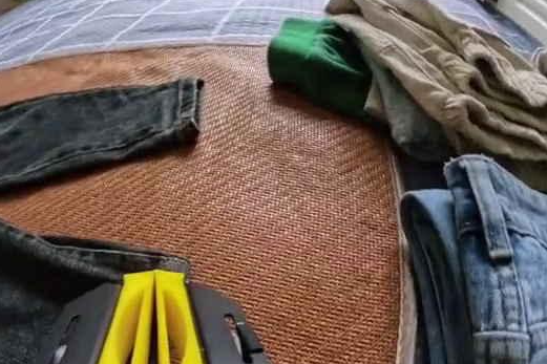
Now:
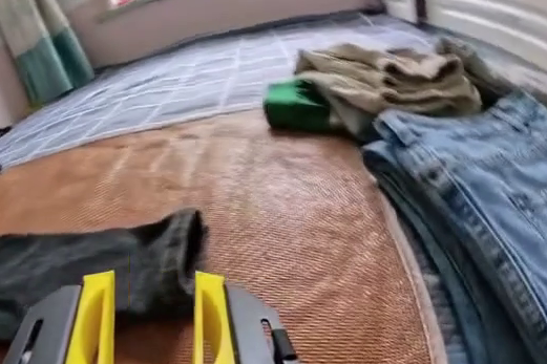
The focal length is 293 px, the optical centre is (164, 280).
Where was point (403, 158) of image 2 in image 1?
[478, 279]
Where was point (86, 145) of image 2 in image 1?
[34, 64]
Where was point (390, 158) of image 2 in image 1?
[446, 238]
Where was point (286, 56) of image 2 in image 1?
out of view
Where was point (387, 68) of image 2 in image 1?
[478, 61]
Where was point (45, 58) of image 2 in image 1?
out of view
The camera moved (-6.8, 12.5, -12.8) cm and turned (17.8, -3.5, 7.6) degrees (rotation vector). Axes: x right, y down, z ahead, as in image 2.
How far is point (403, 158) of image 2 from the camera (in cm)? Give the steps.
Same point in image 1: (478, 279)
Lens distortion: too large to triangulate
Estimated depth ≈ 21.9 cm
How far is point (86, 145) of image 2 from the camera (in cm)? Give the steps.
Same point in image 1: (34, 64)
Lens distortion: too large to triangulate
Estimated depth ≈ 73.6 cm
